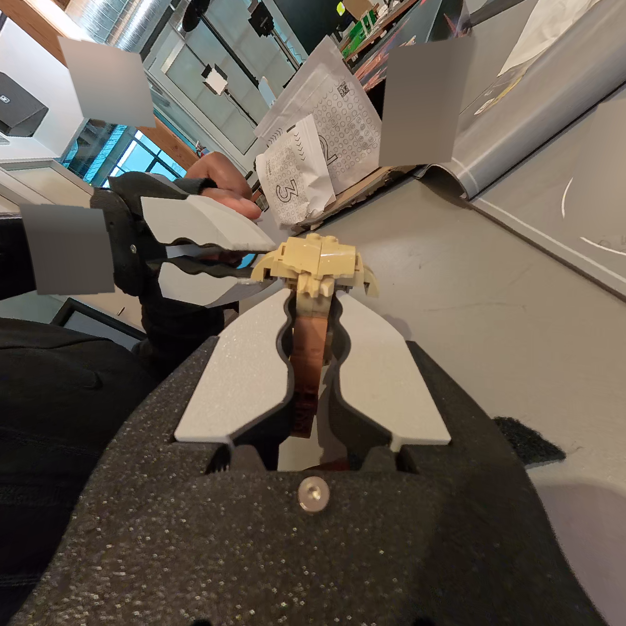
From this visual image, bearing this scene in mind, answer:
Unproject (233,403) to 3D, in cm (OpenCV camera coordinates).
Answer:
(-2.1, 2.4, 7.1)

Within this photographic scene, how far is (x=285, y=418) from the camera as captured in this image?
0.236 feet

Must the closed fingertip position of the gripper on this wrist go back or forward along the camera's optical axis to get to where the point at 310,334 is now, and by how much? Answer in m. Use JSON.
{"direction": "back", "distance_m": 0.022}

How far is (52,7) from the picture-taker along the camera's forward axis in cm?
278.9

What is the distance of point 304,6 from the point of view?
372.8 cm

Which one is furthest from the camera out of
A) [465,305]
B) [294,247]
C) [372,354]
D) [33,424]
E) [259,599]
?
[33,424]

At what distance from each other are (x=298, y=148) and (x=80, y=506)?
406 millimetres

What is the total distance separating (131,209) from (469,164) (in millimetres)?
230

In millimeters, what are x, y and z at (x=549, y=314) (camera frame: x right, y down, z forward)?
(117, 1, 130)

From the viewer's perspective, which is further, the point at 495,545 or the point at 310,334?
the point at 310,334

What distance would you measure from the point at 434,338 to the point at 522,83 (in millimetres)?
186

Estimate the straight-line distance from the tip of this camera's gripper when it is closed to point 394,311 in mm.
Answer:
86

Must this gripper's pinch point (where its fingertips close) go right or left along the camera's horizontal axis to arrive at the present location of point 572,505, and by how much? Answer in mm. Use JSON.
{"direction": "right", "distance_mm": 92}

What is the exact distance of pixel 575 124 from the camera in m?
0.174

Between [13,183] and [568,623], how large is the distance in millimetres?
3905

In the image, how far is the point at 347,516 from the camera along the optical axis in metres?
0.047

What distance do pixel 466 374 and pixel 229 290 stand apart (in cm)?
14.0

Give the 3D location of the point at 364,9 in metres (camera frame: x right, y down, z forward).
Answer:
(0.503, -2.969, 2.570)

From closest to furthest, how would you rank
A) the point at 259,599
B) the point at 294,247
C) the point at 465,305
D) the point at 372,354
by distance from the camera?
the point at 259,599 < the point at 372,354 < the point at 294,247 < the point at 465,305

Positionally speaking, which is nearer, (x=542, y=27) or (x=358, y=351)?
(x=358, y=351)

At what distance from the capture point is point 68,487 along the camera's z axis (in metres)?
0.178

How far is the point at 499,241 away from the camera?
0.172 m

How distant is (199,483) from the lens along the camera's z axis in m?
0.051

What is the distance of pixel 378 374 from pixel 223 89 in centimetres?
492.1

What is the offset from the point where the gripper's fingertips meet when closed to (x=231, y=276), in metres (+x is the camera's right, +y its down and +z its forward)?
(-0.046, -0.011, 0.004)

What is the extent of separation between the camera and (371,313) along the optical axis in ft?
0.356
